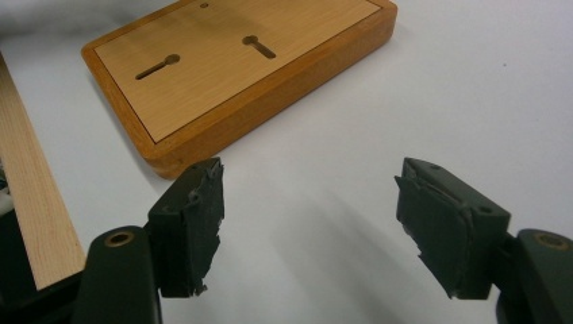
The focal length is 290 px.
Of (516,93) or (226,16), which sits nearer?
(516,93)

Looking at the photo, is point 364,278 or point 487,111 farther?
point 487,111

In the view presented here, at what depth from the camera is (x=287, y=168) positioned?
0.150 m

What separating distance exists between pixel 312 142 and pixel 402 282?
78mm

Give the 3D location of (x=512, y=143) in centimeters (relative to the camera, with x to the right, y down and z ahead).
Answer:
(11.1, -0.9, 14.3)

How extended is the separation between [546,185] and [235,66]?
0.528 feet

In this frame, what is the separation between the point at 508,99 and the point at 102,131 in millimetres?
234

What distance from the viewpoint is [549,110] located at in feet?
0.496

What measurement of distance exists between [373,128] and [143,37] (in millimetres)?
156

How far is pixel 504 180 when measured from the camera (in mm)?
133

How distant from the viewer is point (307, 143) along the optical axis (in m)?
0.157

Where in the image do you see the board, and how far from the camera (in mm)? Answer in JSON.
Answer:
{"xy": [230, 66], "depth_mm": 165}

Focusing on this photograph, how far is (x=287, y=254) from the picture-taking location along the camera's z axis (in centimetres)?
12.6

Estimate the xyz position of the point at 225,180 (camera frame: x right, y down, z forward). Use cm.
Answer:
(-3.1, 1.0, 15.1)

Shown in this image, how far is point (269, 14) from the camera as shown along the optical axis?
0.189 meters

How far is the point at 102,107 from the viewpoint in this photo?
18.9 cm

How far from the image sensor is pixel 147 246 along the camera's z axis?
6.2 centimetres

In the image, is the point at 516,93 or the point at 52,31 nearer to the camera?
the point at 516,93
